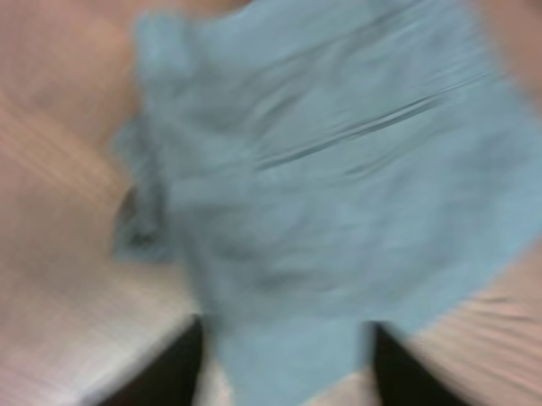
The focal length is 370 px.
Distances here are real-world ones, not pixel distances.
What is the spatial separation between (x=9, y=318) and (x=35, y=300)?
2.5 cm

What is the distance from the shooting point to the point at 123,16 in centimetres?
31.1

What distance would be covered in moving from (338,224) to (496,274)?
6.41 inches

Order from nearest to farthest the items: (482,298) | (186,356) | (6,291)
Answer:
(186,356) → (6,291) → (482,298)

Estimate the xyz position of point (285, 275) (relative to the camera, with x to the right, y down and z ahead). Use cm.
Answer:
(1.2, 6.2, 31.4)

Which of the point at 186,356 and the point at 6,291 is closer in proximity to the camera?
the point at 186,356

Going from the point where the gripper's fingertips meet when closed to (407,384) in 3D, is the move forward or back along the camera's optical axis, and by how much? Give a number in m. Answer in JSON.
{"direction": "back", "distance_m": 0.019}

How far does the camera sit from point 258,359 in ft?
1.039

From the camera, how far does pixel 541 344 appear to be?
1.094 feet

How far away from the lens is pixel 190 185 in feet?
0.993

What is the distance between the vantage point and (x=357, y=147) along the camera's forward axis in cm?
30.6

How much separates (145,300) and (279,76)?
0.220 m

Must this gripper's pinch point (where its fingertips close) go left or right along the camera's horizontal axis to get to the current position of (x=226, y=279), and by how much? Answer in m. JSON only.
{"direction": "left", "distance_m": 0.042}

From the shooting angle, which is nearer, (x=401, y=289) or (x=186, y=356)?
(x=186, y=356)

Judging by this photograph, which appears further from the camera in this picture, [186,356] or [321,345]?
[321,345]

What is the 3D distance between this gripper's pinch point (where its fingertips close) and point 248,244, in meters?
0.218

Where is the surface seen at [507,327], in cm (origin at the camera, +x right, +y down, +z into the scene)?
(22.4, 11.8, 33.2)

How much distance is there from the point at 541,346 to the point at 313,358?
0.222 metres

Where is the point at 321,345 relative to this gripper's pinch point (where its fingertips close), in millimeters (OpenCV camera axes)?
(40, 92, 226)

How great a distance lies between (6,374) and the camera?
1.014ft

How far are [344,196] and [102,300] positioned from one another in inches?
8.70

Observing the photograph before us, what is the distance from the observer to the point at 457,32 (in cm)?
32.4

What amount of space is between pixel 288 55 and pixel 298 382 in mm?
282

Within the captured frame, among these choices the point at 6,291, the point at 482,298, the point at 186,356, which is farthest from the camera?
the point at 482,298

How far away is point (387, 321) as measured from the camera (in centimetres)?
32.4

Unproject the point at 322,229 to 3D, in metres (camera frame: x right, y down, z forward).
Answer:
(0.044, 0.022, 0.309)

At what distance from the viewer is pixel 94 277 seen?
31.2 cm
